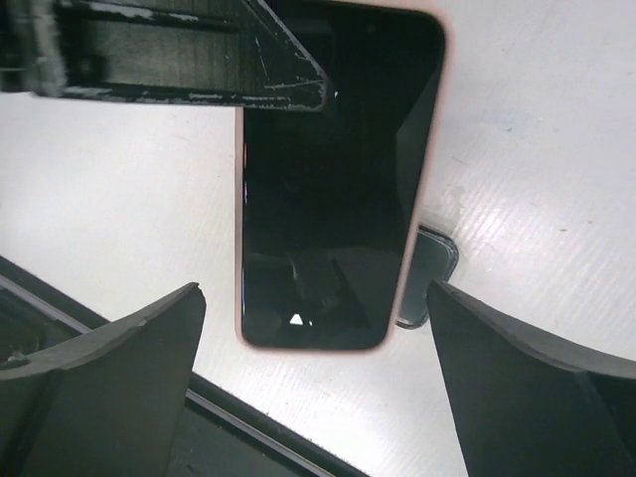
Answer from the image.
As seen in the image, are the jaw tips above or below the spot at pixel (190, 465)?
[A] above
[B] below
[A] above
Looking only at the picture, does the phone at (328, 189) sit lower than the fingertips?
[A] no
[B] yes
[A] no
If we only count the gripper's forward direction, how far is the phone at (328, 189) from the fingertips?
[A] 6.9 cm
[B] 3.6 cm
[B] 3.6 cm
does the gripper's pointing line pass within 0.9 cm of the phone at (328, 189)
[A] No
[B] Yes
[A] No
